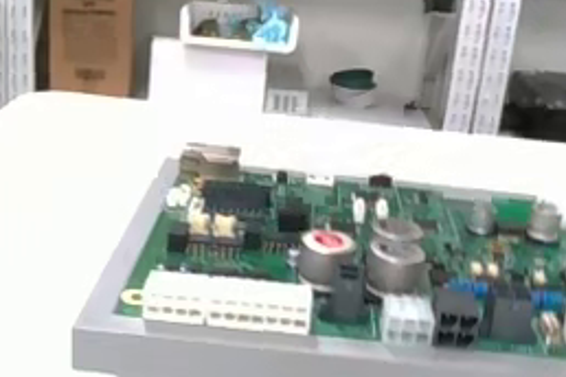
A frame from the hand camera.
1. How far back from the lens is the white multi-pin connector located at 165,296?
276mm
